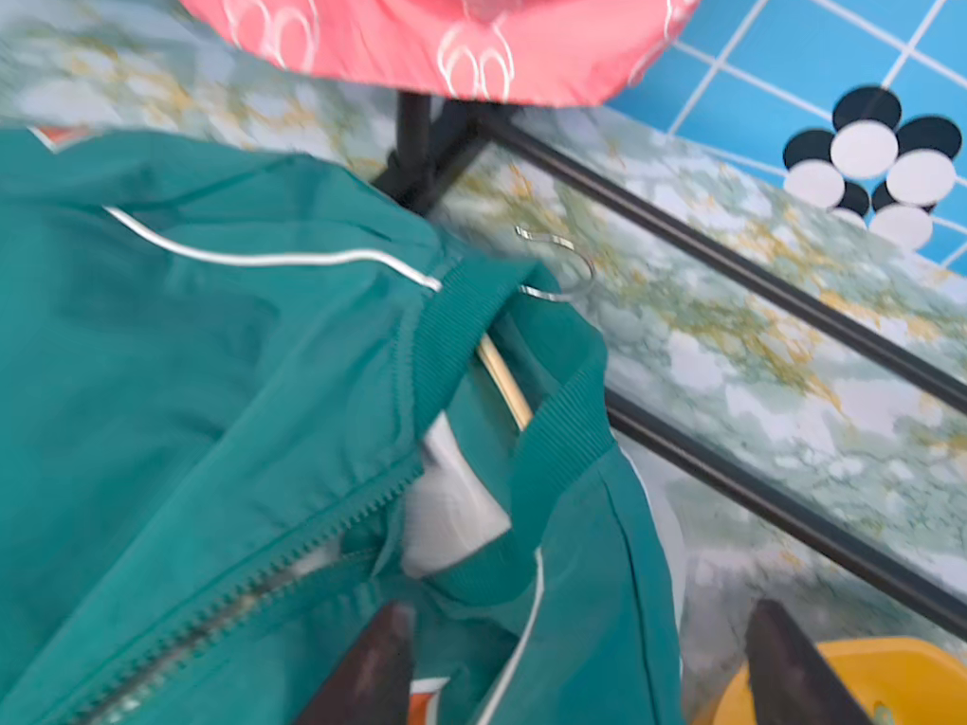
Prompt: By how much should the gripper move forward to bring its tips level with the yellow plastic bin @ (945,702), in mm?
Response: roughly 135 mm

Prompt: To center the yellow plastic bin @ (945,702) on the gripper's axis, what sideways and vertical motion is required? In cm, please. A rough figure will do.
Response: 18 cm to the right, then 23 cm down

